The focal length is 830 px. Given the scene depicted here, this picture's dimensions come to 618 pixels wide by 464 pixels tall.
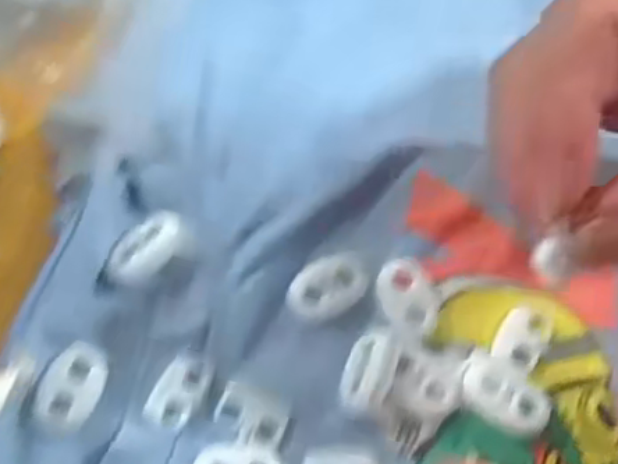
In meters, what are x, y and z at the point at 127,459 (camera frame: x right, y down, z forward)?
(-0.045, 0.056, 0.203)

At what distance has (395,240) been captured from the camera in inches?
9.35

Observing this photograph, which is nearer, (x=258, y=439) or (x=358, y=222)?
(x=258, y=439)

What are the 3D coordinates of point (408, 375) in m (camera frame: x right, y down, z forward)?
(0.026, 0.037, 0.218)

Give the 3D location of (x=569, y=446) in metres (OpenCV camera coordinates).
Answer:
(0.067, 0.055, 0.220)

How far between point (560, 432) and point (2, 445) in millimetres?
142

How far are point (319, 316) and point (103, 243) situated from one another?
61 millimetres

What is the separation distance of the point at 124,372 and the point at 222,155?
70 millimetres

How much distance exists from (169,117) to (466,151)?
0.090 metres

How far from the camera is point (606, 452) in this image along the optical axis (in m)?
0.220

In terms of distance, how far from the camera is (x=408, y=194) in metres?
0.243

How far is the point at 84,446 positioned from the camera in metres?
0.203

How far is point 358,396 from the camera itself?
21.2 centimetres

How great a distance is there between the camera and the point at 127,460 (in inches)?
7.97

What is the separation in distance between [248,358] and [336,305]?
27mm

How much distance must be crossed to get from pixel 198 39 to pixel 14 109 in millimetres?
60

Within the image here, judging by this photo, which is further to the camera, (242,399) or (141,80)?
(141,80)

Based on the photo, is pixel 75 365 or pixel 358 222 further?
pixel 358 222

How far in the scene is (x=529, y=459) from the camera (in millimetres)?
217

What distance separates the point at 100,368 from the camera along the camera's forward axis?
0.210m

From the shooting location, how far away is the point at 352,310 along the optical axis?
0.739 feet
